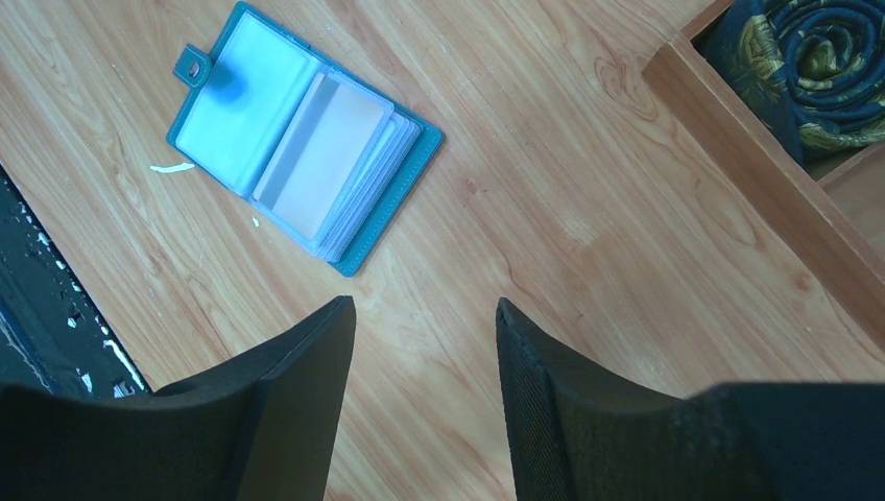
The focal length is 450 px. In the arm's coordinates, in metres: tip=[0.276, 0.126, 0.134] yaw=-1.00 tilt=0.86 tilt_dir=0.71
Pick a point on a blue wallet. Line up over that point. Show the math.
Blue wallet: pixel (268, 86)
Spot straight below the gripper: (460, 277)
Error right in the picture ≈ -0.117 m
Error up in the picture ≈ 0.116 m
Picture right, in the arm's axes = (cos(yaw), sin(yaw)) = (cos(-1.00), sin(-1.00)) = (0.540, -0.841)
Picture up, in the arm's axes = (-sin(yaw), cos(yaw)) = (0.841, 0.540)
Move = error right * picture right + error up * picture up = -0.117 * (0.540, -0.841) + 0.116 * (0.841, 0.540) = (0.034, 0.161) m
Goal = tip + move = (0.276, 0.126) + (0.034, 0.161) = (0.310, 0.287) m
Length of the move = sqrt(0.034^2 + 0.161^2) = 0.165 m
Lined up before the move (within 0.02 m)? 0.165 >= 0.02, so no
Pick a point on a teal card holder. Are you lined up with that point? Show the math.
Teal card holder: pixel (194, 65)
Spot straight below the gripper: (460, 277)
Error right in the picture ≈ -0.154 m
Error up in the picture ≈ 0.124 m
Picture right, in the arm's axes = (cos(yaw), sin(yaw)) = (cos(-1.00), sin(-1.00)) = (0.540, -0.841)
Picture up, in the arm's axes = (-sin(yaw), cos(yaw)) = (0.841, 0.540)
Move = error right * picture right + error up * picture up = -0.154 * (0.540, -0.841) + 0.124 * (0.841, 0.540) = (0.021, 0.196) m
Goal = tip + move = (0.276, 0.126) + (0.021, 0.196) = (0.297, 0.322) m
Length of the move = sqrt(0.021^2 + 0.196^2) = 0.197 m
Lined up (within 0.02 m)? 0.197 >= 0.02, so no
